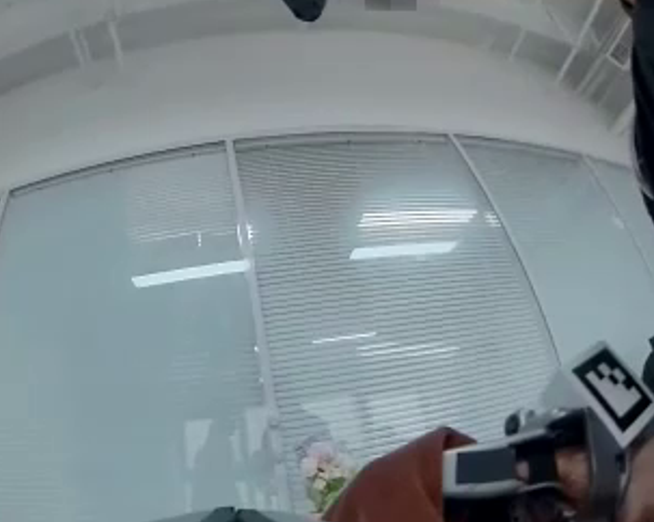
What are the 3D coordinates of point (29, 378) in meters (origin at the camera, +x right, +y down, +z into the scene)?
(-0.981, 0.346, 0.740)

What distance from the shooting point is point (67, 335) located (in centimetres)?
85.2

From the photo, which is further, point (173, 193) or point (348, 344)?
point (173, 193)

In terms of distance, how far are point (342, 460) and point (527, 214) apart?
1385mm

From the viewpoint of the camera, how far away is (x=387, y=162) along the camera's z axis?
1501mm

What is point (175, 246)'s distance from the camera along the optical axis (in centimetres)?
110.2

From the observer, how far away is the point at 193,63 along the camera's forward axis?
1.766 meters

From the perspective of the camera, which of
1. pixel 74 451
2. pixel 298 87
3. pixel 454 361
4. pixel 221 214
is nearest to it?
pixel 74 451

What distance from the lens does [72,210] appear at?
1.120 metres

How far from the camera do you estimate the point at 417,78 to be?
1.977 metres

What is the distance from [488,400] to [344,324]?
21.71 inches

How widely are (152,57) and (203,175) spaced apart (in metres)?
1.201

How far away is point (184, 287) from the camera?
3.355 ft

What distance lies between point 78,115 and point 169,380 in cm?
156.8

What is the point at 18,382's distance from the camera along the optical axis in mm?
721

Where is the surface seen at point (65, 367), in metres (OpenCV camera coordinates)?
(-0.840, 0.313, 0.794)

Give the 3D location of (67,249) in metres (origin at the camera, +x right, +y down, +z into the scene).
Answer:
(-0.975, -0.101, 1.022)

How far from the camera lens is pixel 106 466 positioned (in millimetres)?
671

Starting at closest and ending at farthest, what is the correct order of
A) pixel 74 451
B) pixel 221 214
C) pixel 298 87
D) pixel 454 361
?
pixel 74 451 < pixel 454 361 < pixel 221 214 < pixel 298 87

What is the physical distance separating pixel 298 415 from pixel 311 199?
0.811m

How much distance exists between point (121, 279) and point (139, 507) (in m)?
0.775

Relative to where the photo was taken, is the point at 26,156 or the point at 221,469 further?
the point at 26,156

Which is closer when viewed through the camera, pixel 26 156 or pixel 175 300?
pixel 175 300
